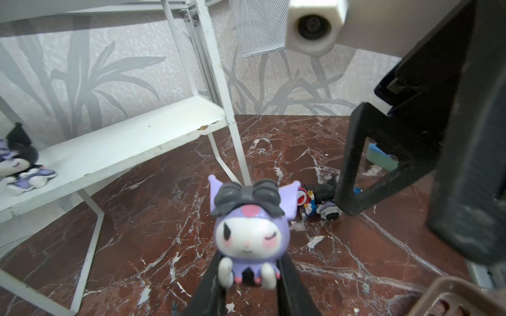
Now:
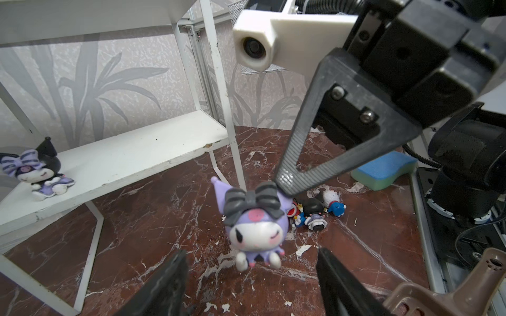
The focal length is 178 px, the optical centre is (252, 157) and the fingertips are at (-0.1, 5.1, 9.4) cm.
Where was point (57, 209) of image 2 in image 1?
[35, 203]
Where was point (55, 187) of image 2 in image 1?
[32, 179]
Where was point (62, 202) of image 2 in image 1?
[39, 195]
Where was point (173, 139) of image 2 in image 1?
[166, 124]
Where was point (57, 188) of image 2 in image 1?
[34, 180]
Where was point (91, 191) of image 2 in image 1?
[72, 182]
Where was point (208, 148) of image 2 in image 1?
[204, 131]
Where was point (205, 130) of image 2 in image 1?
[202, 113]
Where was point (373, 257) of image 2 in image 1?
[398, 248]
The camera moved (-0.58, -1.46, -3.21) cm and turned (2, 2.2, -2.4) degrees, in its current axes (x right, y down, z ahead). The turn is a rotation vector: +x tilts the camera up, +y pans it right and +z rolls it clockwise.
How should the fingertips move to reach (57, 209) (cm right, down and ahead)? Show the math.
In image 1: (35, 203)
Lens distortion: small
With the camera's turn undone = (35, 203) rotated by (-2, -2.2, 2.4) degrees = (13, 202)
Shift in x = 13 - 57 = -44 px
Pixels from centre = 13 - 252 = -239 px
Depth = (focal length * move right - pixels from centre * move ahead) / shift = (178 * (-0.58) - (-239) * (-3.21)) / (-44) = (-103.24 - 767.19) / (-44) = -870.43 / (-44) = 19.8 cm
Right of the camera: about -21.8 cm
Down from the camera: about 5.4 cm
Offset = (right, down, depth) - fingertips = (-21.8, 5.4, 19.8) - (-0.1, 5.1, 9.4) = (-21.7, 0.3, 10.4) cm
Is that point where the fingertips would close? no
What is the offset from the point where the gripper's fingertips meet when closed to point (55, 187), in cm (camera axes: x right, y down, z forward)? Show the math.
In image 1: (32, 179)
Lens distortion: small
With the camera's turn undone = (32, 179) rotated by (-2, -2.2, 2.4) degrees = (12, 177)
Shift in x = 12 - 55 = -43 px
Pixels from centre = 12 - 252 = -240 px
Depth = (focal length * move right - pixels from centre * move ahead) / shift = (178 * (-0.58) - (-240) * (-3.21)) / (-43) = (-103.24 - 770.4) / (-43) = -873.64 / (-43) = 20.3 cm
Right of the camera: about -22.6 cm
Down from the camera: about 3.2 cm
Offset = (right, down, depth) - fingertips = (-22.6, 3.2, 20.3) - (-0.1, 5.1, 9.4) = (-22.5, -1.9, 10.9) cm
Is that point where the fingertips would close? no
